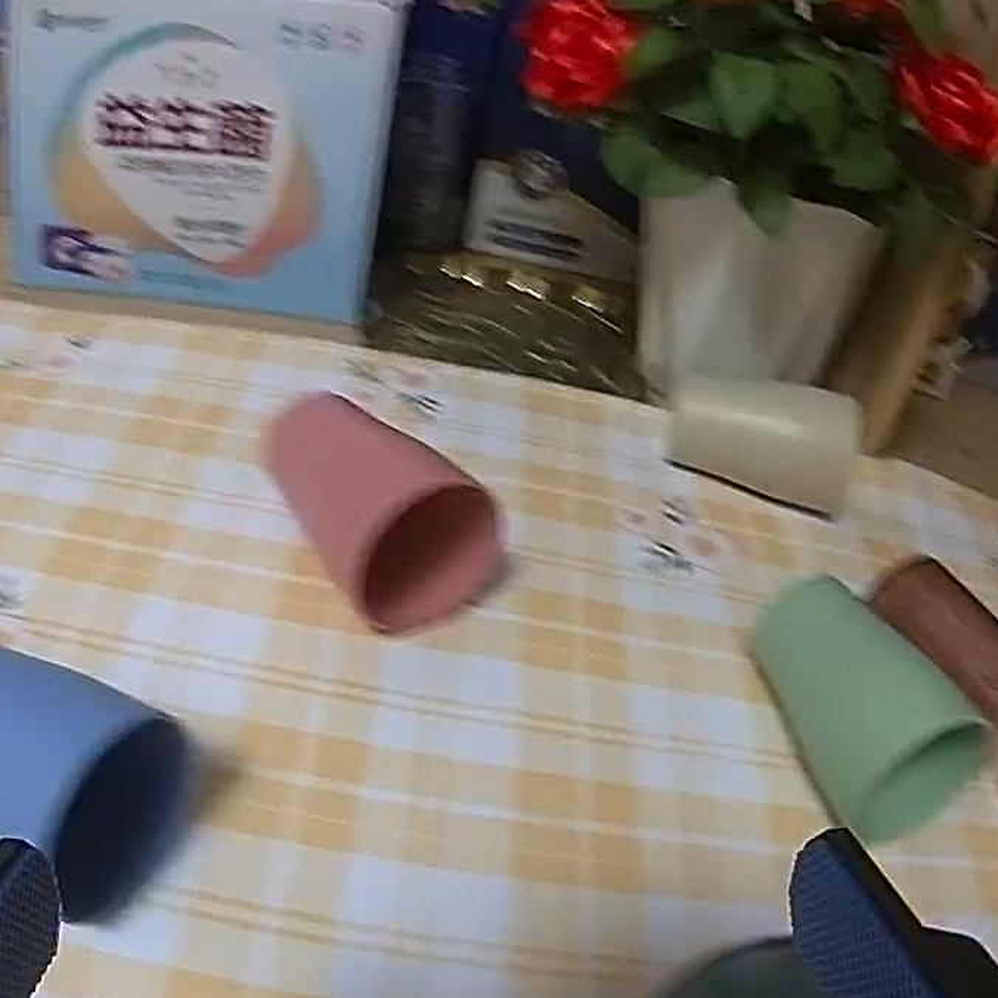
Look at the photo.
Checking the pink cup near (421, 567) against the blue cup near (19, 747), the one with less depth is the blue cup.
